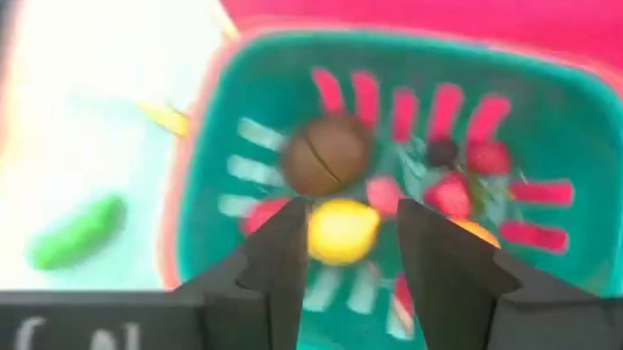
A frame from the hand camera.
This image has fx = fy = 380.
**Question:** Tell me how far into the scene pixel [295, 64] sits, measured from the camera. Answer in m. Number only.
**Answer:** 0.22

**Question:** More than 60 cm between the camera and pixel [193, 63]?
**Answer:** nope

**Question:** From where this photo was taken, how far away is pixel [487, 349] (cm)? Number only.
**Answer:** 6

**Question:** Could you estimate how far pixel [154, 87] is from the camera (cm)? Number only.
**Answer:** 32

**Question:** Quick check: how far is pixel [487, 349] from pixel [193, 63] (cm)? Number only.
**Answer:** 31

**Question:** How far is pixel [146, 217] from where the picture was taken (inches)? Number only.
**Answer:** 12

